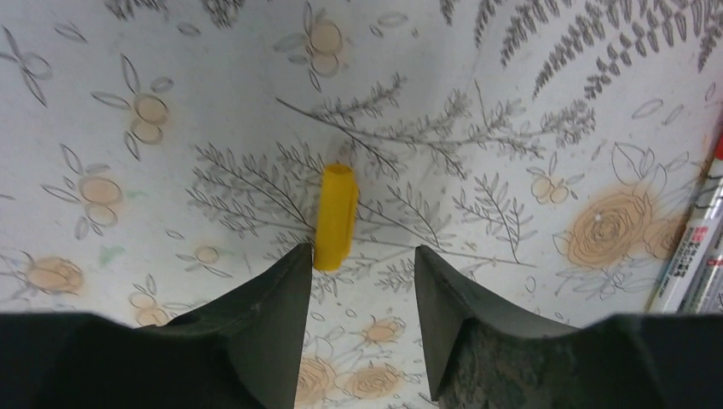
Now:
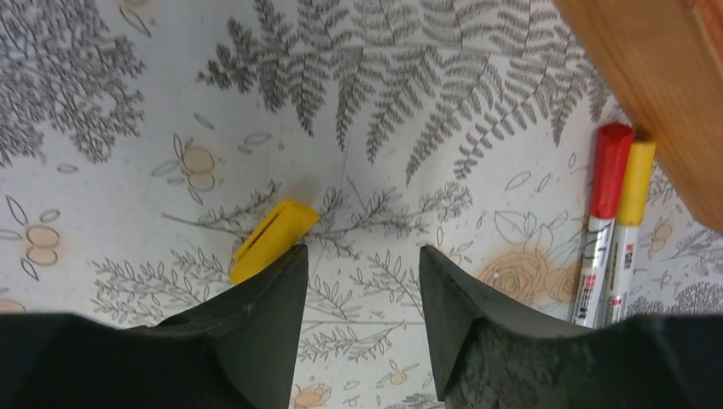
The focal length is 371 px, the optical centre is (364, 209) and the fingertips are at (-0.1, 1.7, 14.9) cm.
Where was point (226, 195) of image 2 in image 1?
[347, 84]
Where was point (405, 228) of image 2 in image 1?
[520, 149]
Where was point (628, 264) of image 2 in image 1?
out of view
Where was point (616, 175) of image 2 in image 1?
out of view
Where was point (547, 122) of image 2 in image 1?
[697, 41]
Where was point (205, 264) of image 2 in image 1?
[308, 164]
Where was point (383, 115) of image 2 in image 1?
[528, 9]
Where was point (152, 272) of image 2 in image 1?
[253, 166]
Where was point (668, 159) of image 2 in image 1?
out of view
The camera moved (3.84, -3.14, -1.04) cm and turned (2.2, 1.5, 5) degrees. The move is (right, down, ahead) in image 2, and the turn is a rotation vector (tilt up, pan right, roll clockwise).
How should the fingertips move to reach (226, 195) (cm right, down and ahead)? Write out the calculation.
Same point in image 1: (347, 84)
Lens distortion: small
Without the rotation = (347, 84) rotated by (-2.2, -1.5, -5) degrees = (327, 102)
Parallax in x = 327 - 226 = 101 px
Pixels from centre = 327 - 364 = -37 px
Depth = (focal length * move right - pixels from centre * move ahead) / parallax = (371 * 3.84 - (-37) * (-1.04)) / 101 = (1424.64 - 38.48) / 101 = 1386.16 / 101 = 13.7 cm
Right of the camera = (x - centre x) * depth / focal length = (226 - 364) * 13.7 / 371 = -5.1 cm
Down from the camera = (y - centre y) * depth / focal length = (195 - 209) * 13.7 / 371 = -0.5 cm
From the fingertips = (right, down, depth) - fingertips = (-5.1, -0.5, 13.7) - (-0.1, 1.7, 14.9) = (-5.0, -2.2, -1.2) cm
Would closing now pinch that exact spot? no
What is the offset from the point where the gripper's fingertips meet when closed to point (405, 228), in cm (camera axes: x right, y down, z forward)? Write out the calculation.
Same point in image 1: (520, 149)
Lens distortion: small
Without the rotation = (520, 149) rotated by (-2.2, -1.5, -5) degrees = (503, 151)
Parallax in x = 503 - 405 = 98 px
Pixels from centre = 503 - 364 = 139 px
Depth = (focal length * move right - pixels from centre * move ahead) / parallax = (371 * 3.84 - 139 * (-1.04)) / 98 = (1424.64 - (-144.56)) / 98 = 1569.2 / 98 = 16.0 cm
Right of the camera = (x - centre x) * depth / focal length = (405 - 364) * 16.0 / 371 = 1.8 cm
Down from the camera = (y - centre y) * depth / focal length = (228 - 209) * 16.0 / 371 = 0.8 cm
From the fingertips = (right, down, depth) - fingertips = (1.8, 0.8, 16.0) - (-0.1, 1.7, 14.9) = (1.9, -0.9, 1.1) cm
Would closing now pinch that exact spot? maybe
